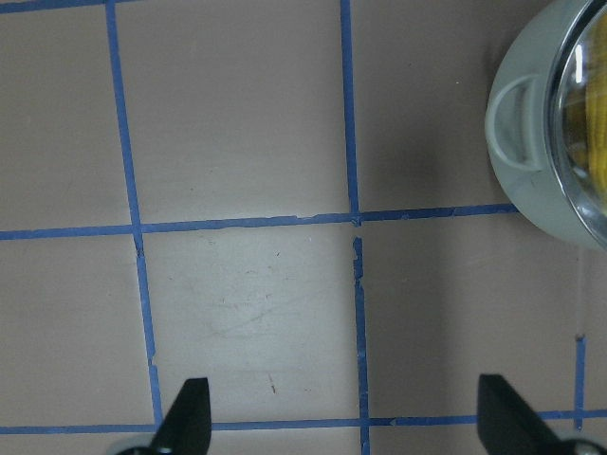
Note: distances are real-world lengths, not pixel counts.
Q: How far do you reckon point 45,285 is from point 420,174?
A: 435 millimeters.
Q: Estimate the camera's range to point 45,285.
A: 497 millimeters.
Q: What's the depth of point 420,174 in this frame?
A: 458 millimeters.
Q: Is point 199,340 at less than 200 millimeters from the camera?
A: Nope.
